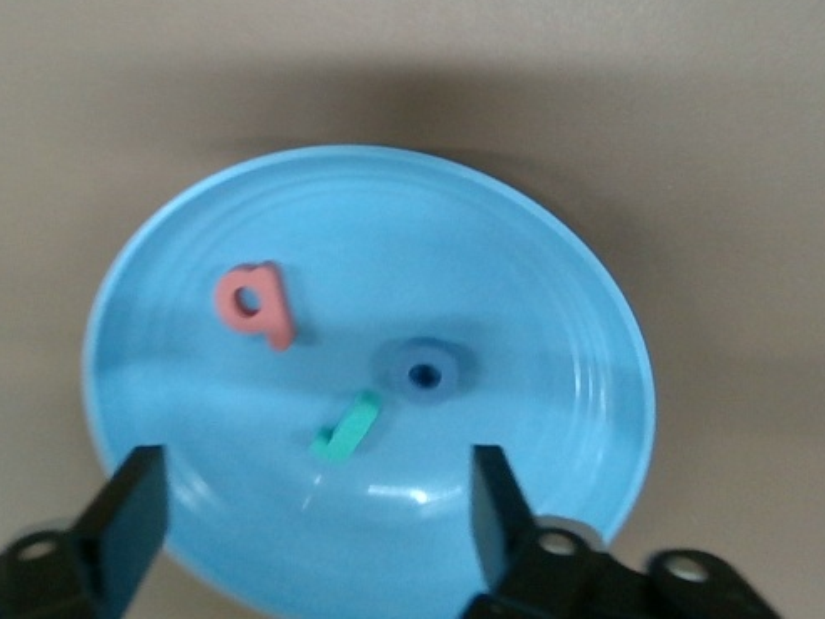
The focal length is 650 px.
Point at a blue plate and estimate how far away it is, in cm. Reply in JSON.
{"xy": [445, 300], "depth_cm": 22.9}
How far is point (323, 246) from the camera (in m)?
0.228
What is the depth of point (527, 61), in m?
0.204
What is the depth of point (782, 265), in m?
0.216
